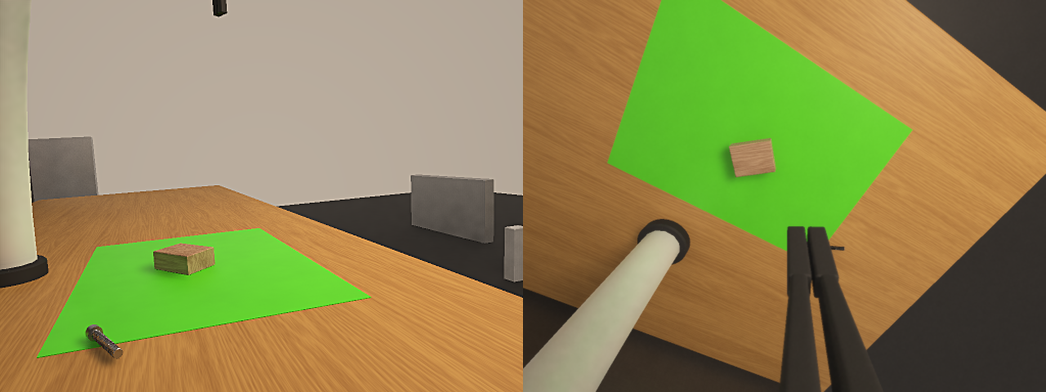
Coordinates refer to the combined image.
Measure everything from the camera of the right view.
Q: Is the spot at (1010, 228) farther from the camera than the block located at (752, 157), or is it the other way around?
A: The more distant is the spot at (1010, 228).
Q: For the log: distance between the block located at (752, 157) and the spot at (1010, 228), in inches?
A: Looks like 53.1 in.
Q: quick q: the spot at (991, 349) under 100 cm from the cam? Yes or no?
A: no
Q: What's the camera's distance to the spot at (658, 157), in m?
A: Close to 0.428 m.
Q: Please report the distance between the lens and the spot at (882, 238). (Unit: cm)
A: The camera is 49.2 cm from the spot at (882, 238).
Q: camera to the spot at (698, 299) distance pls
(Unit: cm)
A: Its depth is about 54.9 cm.
